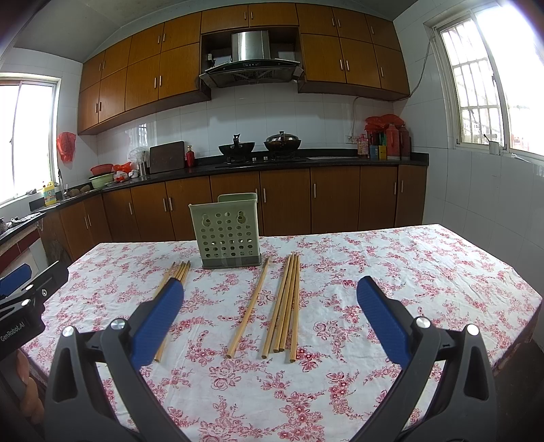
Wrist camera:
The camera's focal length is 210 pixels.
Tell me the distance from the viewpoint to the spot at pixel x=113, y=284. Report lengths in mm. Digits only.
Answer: 348
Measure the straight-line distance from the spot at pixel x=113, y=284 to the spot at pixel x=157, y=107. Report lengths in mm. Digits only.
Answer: 1963
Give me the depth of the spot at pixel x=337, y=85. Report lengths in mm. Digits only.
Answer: 1522
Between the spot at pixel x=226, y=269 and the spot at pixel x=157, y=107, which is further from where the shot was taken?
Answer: spot at pixel x=157, y=107
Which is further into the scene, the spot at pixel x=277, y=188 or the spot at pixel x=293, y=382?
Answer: spot at pixel x=277, y=188
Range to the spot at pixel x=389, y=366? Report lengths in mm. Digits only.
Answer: 173
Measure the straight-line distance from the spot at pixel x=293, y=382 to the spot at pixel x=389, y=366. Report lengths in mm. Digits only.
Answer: 115
